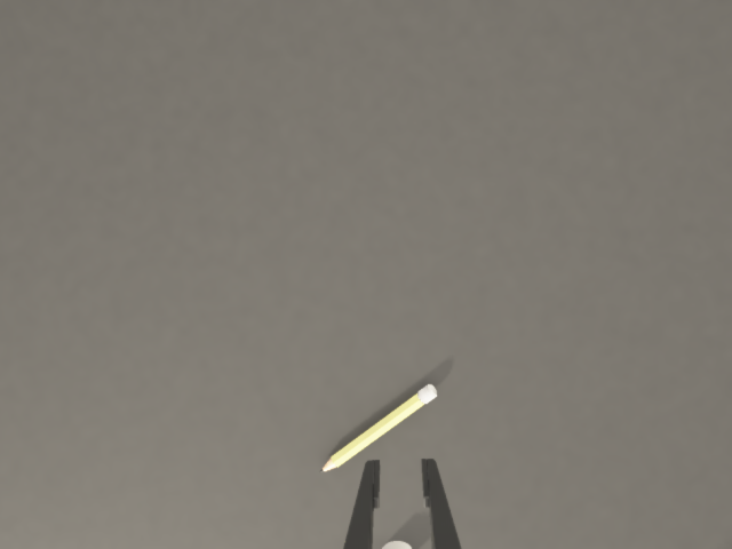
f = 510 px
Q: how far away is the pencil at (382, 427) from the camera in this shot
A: 34.6 cm
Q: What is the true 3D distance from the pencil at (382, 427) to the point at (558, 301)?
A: 14.4 cm
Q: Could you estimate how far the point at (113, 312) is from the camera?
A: 33.3 cm
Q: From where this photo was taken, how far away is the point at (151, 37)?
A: 26.6 cm
